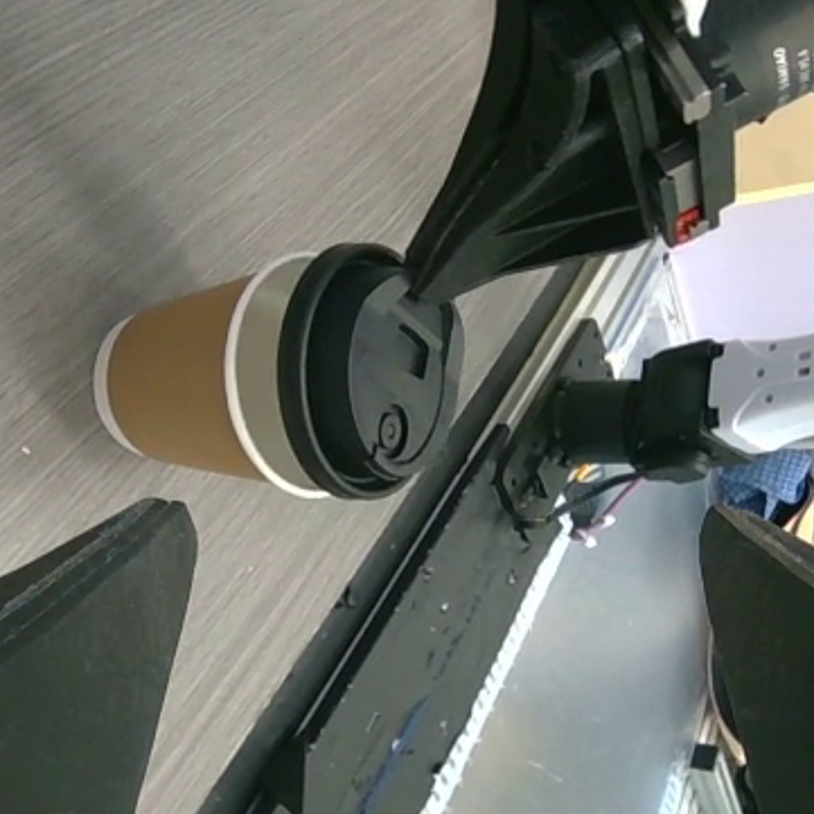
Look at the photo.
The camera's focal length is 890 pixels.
> Which side would I find the brown paper cup on relative to my fingers, left or right?
Left
> Does the TCP fall short of the brown paper cup after 80 mm along its heading? Write 1 for yes and 0 for no.
1
> Which direction and how far sideways to align the fingertips with the black lid at [368, 357]?
Left: 26 mm
> How far in front of the tool tip does the black lid at [368, 357] sit along the gripper's pointing direction, ignoring sideways offset?
About 111 mm
